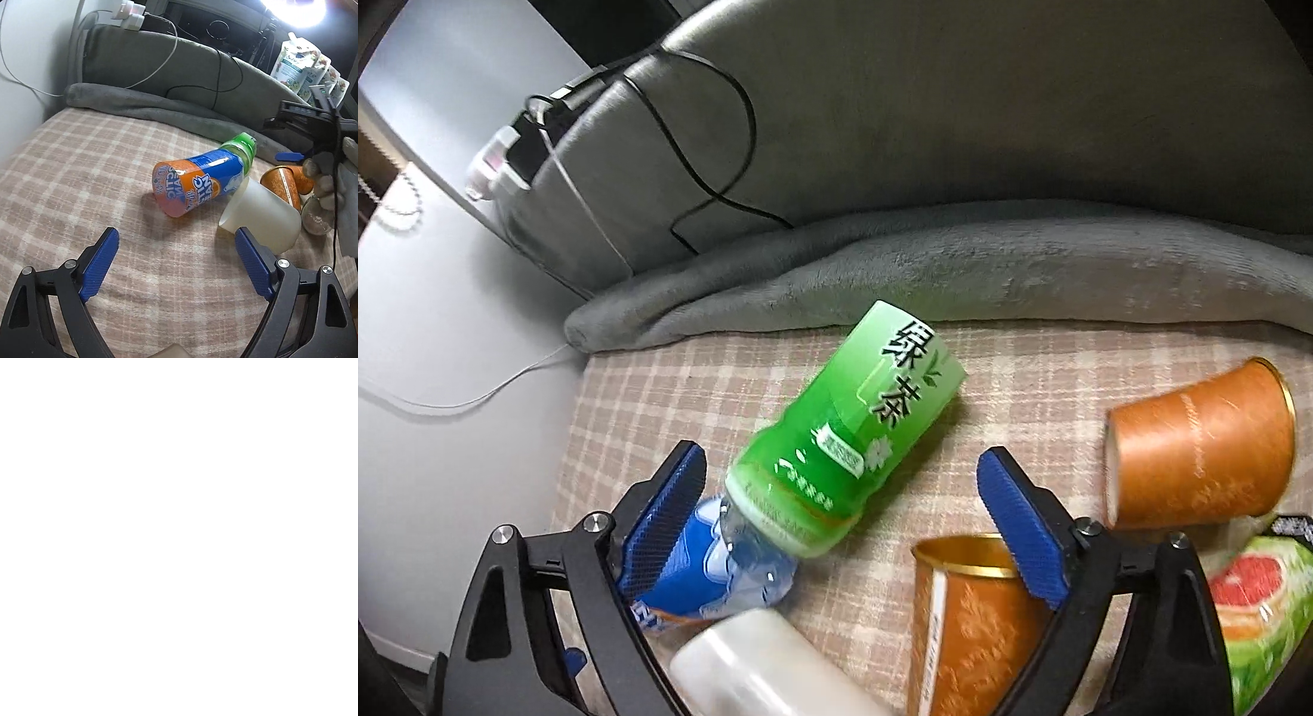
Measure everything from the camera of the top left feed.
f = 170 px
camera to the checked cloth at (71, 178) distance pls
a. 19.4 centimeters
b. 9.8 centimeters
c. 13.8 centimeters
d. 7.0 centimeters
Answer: a
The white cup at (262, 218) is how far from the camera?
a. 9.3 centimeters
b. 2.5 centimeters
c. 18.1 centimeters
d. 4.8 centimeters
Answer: c
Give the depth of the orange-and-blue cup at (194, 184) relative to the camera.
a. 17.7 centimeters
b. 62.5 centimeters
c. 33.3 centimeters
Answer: a
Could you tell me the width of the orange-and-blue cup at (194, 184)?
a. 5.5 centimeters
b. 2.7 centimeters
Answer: a
